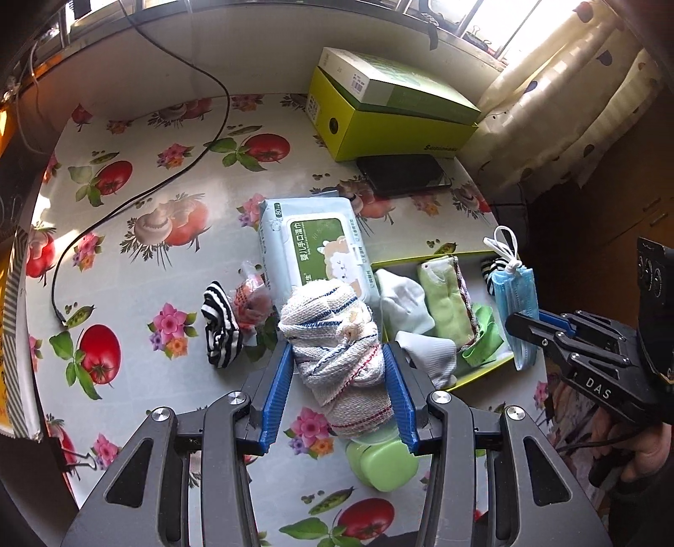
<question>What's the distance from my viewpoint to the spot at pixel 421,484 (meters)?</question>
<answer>It's roughly 0.229m from the lens.</answer>
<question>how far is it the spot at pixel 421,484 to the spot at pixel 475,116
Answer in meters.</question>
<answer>Estimated: 0.560m.</answer>
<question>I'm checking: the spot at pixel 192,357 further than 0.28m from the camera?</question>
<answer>No.</answer>
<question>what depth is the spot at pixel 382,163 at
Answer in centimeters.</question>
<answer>About 36.9cm.</answer>
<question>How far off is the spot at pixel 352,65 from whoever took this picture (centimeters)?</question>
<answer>Approximately 24.1cm.</answer>
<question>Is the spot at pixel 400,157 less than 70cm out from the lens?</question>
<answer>Yes.</answer>
